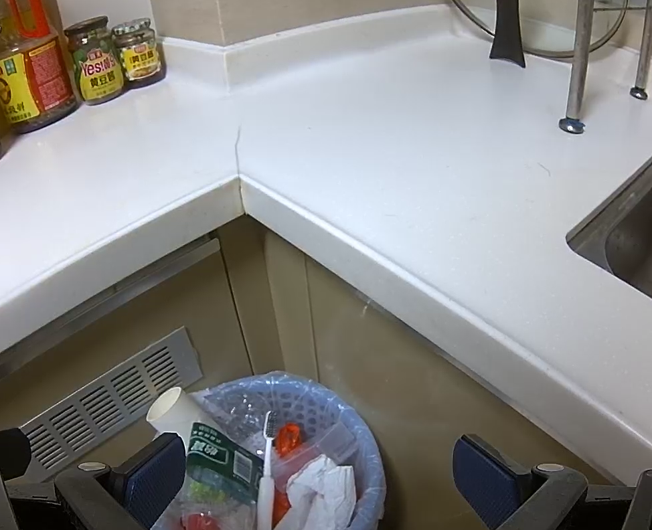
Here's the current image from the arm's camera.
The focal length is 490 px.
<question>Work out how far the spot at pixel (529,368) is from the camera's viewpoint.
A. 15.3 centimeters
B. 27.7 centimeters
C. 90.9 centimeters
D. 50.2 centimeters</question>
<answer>B</answer>
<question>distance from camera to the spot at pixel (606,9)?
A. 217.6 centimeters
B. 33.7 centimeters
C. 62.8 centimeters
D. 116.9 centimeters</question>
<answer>C</answer>
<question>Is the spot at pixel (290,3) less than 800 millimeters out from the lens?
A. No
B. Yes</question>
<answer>B</answer>
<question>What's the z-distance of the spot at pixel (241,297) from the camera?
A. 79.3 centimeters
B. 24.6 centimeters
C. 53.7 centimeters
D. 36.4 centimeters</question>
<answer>C</answer>
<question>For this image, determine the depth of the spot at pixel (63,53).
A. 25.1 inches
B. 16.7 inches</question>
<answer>A</answer>
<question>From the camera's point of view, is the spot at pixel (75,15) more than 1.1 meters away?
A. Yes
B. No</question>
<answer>B</answer>
